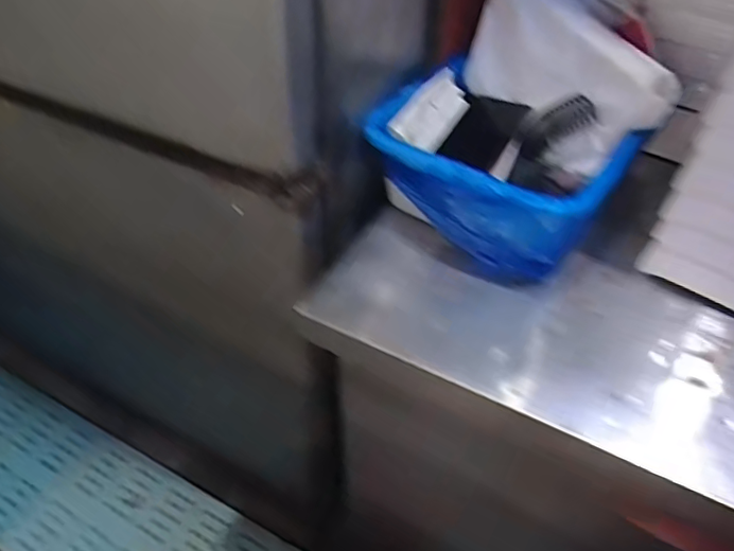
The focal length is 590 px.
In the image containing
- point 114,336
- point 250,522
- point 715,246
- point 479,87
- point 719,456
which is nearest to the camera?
point 719,456

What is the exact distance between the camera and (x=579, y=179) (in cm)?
59.4

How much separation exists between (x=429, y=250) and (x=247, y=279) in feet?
0.693

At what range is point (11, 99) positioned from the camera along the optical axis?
0.751 metres

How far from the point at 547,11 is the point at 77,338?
924mm

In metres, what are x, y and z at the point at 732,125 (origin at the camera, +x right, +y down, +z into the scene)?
(0.314, -0.129, 0.509)

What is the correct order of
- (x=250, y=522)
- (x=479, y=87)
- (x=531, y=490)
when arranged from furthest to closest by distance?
1. (x=250, y=522)
2. (x=479, y=87)
3. (x=531, y=490)

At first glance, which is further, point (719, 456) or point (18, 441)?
point (18, 441)

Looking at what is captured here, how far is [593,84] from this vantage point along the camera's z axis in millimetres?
634

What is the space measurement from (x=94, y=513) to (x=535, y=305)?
3.468 feet

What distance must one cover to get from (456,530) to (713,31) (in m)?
0.692

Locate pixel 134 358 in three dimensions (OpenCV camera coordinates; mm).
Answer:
(-399, 143, 1016)

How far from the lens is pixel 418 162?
61.1cm

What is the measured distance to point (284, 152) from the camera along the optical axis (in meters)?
0.579

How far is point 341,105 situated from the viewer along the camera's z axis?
60.9 cm

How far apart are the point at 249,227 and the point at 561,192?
13.03 inches

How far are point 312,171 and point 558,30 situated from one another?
0.310 metres

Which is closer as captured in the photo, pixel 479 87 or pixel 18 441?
pixel 479 87

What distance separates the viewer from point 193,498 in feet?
4.077

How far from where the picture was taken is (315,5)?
522 millimetres

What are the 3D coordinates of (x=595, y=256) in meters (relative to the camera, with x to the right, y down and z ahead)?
(0.248, -0.020, 0.644)

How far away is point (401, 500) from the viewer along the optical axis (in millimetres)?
810

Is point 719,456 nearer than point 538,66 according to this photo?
Yes
